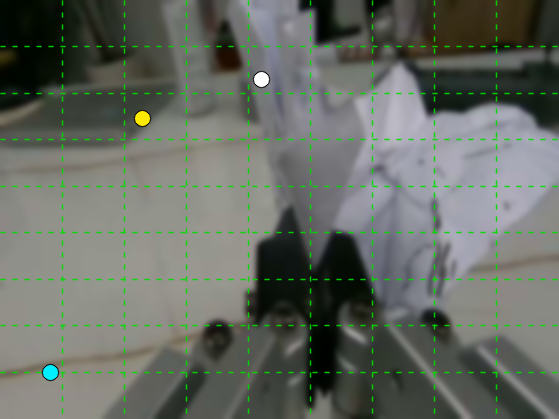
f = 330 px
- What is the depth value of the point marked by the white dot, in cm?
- 14.6 centimeters
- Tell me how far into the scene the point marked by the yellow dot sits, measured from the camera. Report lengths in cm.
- 56.4 centimeters
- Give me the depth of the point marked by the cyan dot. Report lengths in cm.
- 24.0 centimeters
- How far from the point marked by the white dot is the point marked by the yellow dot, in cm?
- 48.4 centimeters
